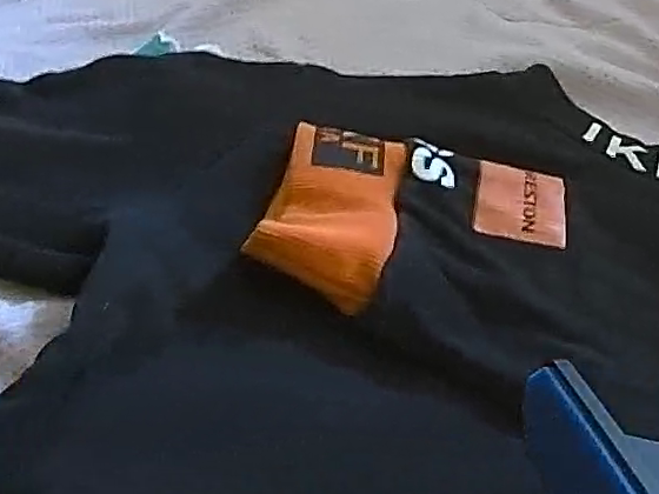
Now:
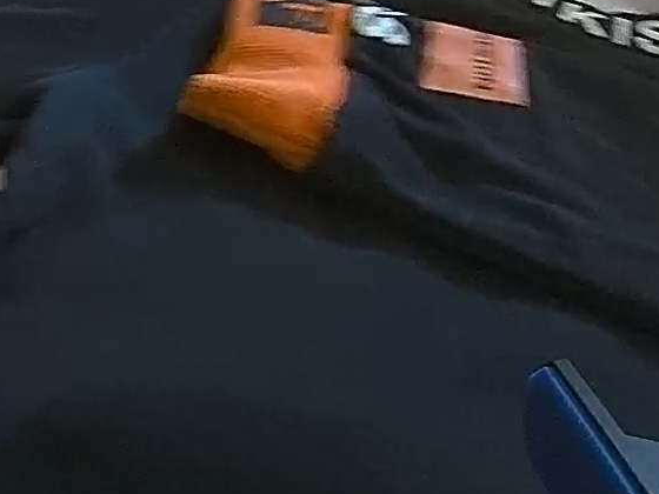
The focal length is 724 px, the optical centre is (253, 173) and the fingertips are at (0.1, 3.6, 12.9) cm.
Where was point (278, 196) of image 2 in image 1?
[331, 341]
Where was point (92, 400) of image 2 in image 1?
out of view
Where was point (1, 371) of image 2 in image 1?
out of view
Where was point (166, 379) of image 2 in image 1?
out of view
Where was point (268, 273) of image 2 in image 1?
[320, 416]
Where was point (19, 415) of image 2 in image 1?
out of view
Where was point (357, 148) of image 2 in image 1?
[406, 296]
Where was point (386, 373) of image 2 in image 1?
out of view
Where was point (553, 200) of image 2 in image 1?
[585, 344]
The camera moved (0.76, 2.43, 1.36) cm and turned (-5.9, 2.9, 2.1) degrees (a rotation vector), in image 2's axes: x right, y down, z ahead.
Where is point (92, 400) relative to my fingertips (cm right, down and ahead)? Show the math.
Same point in image 1: out of view, so can't triangulate
Depth ≈ 18.0 cm
Right of the camera ≈ -4.2 cm
Down from the camera ≈ 6.0 cm
Offset = (right, down, depth) − fingertips = (-4.2, 6.0, 18.0) − (0.1, 3.6, 12.9) = (-4.3, 2.4, 5.1) cm
Would closing now pinch that exact spot? no
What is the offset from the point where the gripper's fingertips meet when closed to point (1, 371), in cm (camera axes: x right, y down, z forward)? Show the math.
Same point in image 1: out of view, so can't triangulate
Depth ≈ 18.2 cm
Right of the camera ≈ -6.8 cm
Down from the camera ≈ 5.3 cm
Offset = (right, down, depth) − fingertips = (-6.8, 5.3, 18.2) − (0.1, 3.6, 12.9) = (-6.9, 1.7, 5.3) cm
Would closing now pinch that exact spot? no
